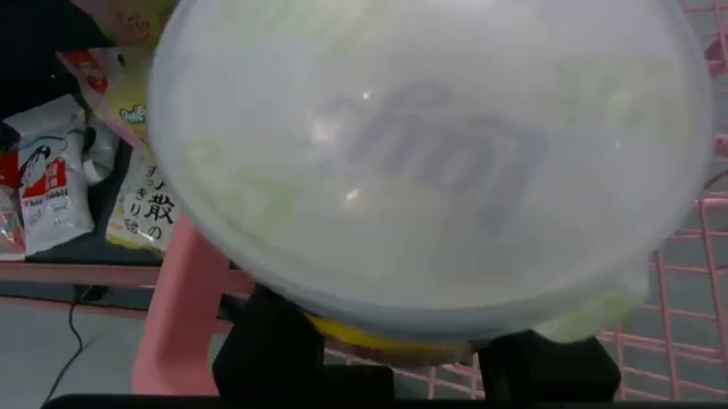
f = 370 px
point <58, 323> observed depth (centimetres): 115.3
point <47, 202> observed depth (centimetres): 52.7
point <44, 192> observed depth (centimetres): 53.3
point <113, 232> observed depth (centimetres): 48.0
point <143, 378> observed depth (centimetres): 14.3
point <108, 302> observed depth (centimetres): 103.1
